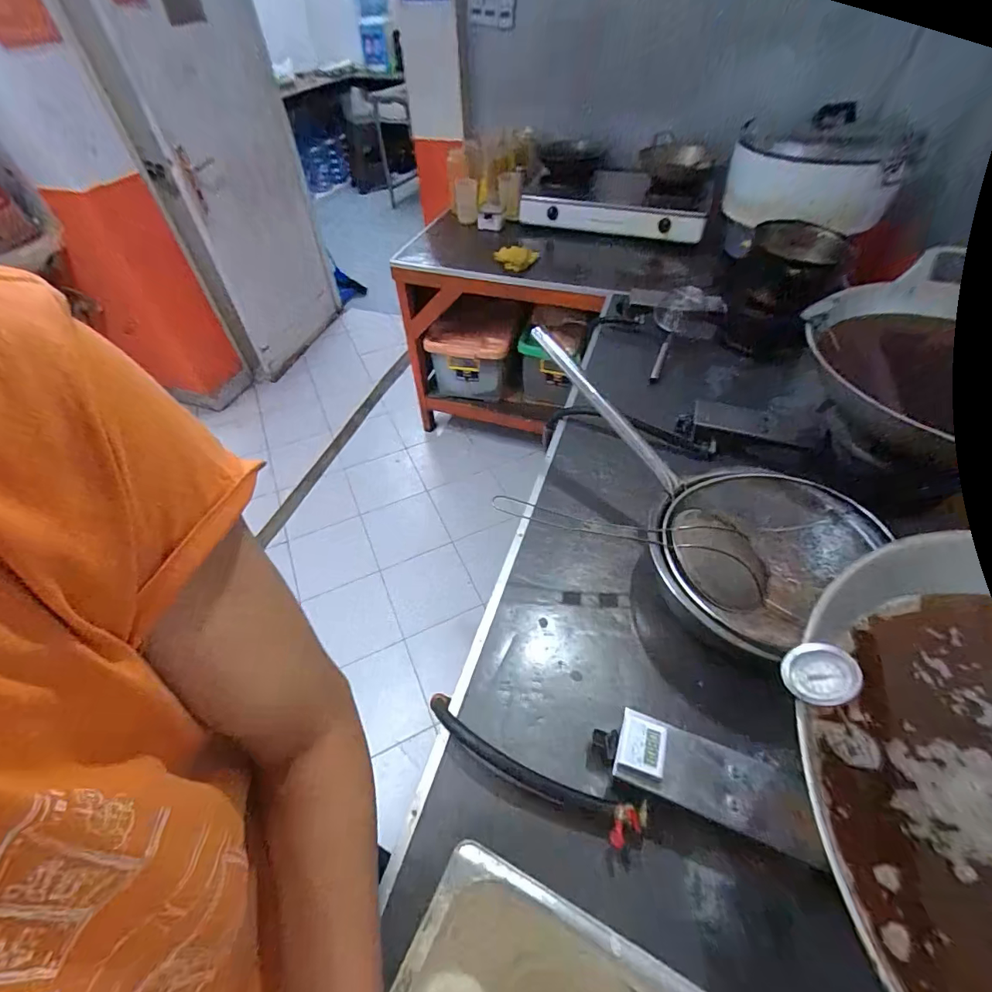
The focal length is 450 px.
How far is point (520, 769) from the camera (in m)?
0.565
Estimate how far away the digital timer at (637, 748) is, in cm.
54.2
